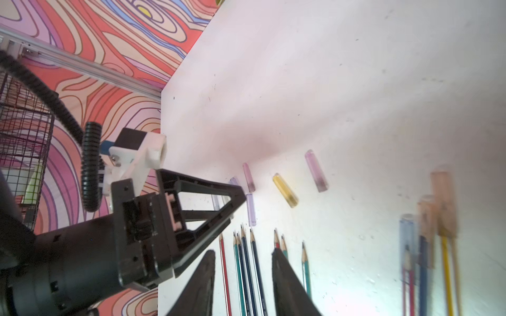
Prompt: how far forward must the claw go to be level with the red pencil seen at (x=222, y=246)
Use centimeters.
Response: Roughly 16.2 cm.

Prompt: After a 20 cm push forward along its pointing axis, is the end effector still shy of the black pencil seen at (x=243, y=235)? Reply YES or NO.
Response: NO.

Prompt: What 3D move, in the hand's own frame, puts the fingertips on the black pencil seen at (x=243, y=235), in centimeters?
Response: 0.4 cm to the left, then 15.2 cm down, then 14.9 cm forward.

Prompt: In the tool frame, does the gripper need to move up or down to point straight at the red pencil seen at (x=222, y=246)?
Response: Down.

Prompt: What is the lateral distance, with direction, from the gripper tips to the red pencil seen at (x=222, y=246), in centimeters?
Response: 4.4 cm to the left.

